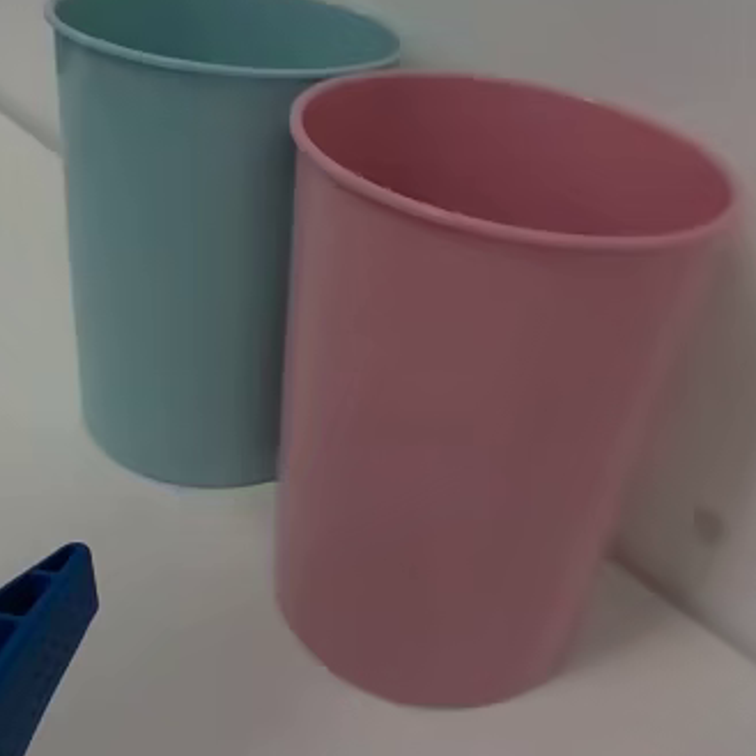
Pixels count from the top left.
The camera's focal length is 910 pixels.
From this vantage point, how far off is the pink bin at 481,336, in inches? Round it. Tell me briefly.
Looks like 11 in.
From this vantage point, how far off is the light blue bin at 173,132, in inches? Round it. Tell me briefly.
Looks like 14 in.
Edge to edge, how wide is the pink bin at 481,336, in inches? Round it. Tell me briefly.
Close to 6 in.
